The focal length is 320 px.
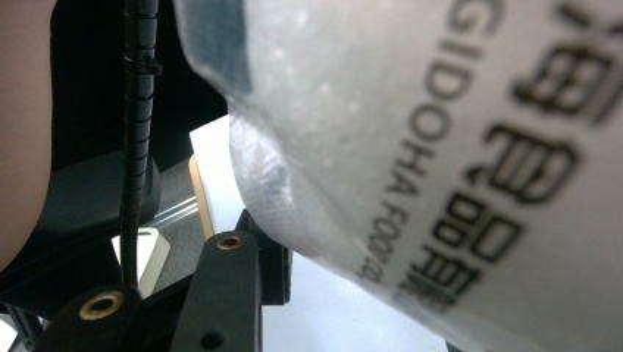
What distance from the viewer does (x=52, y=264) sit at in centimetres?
22.7

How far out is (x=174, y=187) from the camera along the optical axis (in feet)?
4.559

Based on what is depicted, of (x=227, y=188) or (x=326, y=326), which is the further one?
(x=227, y=188)

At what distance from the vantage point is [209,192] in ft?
1.017

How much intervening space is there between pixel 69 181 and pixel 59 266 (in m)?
0.067

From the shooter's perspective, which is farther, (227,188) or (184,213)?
(184,213)

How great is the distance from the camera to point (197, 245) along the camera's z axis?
1.145 m

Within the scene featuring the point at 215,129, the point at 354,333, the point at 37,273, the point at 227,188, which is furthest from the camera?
the point at 215,129

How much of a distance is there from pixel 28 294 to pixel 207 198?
0.149 metres

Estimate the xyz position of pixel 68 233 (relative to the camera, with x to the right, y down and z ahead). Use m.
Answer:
(-0.169, 0.041, 0.220)

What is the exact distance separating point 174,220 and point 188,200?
0.335 ft

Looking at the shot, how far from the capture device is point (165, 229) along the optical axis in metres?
1.234

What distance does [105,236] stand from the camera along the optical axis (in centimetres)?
23.1

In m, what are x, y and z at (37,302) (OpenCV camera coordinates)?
(-0.215, 0.101, 0.250)

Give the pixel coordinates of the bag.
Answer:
(441, 147)

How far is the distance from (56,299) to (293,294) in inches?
7.83

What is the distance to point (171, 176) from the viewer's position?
1447 millimetres

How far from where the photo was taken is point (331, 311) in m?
0.204
